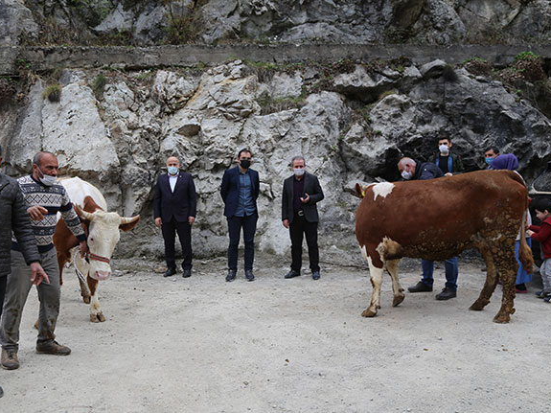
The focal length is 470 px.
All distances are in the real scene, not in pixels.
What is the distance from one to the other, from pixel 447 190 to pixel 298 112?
519 centimetres

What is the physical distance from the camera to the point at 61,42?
1111cm

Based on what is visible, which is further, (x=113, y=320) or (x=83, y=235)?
(x=113, y=320)

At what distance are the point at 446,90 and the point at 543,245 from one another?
5.40 meters

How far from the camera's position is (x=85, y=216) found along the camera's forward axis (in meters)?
5.23

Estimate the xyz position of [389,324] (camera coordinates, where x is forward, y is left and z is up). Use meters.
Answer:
(5.42, -1.31, -1.35)

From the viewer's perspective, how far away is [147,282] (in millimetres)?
7628

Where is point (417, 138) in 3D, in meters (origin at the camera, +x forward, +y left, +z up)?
(10.29, -3.08, 1.48)

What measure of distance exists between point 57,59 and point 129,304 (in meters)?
6.87

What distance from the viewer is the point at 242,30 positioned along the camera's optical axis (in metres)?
12.5

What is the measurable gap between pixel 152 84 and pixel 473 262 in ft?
25.2

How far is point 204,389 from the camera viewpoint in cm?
370

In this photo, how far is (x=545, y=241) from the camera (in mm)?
6393

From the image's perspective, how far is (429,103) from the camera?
35.0 feet

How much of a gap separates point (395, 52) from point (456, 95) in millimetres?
1747

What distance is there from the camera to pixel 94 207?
570 centimetres

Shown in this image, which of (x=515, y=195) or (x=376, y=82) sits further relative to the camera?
(x=376, y=82)

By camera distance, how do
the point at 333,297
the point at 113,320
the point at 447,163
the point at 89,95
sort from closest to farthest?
the point at 113,320
the point at 333,297
the point at 447,163
the point at 89,95

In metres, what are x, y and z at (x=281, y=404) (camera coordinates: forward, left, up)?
(3.48, -0.04, -1.47)

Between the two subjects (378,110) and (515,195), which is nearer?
(515,195)

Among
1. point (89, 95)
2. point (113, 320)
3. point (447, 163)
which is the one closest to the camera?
point (113, 320)

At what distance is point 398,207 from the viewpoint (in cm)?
577

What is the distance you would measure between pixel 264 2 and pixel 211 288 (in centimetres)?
864
